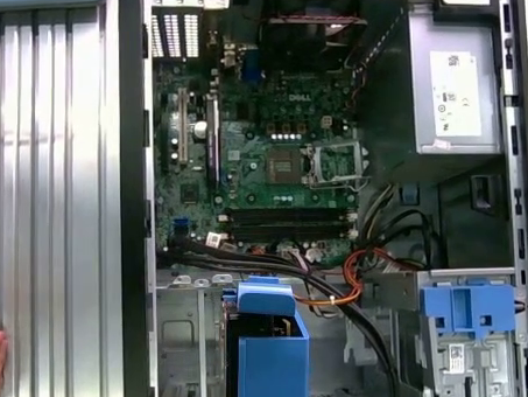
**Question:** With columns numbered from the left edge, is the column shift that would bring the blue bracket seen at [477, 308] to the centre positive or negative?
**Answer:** negative

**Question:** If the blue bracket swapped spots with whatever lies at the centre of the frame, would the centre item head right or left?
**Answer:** right

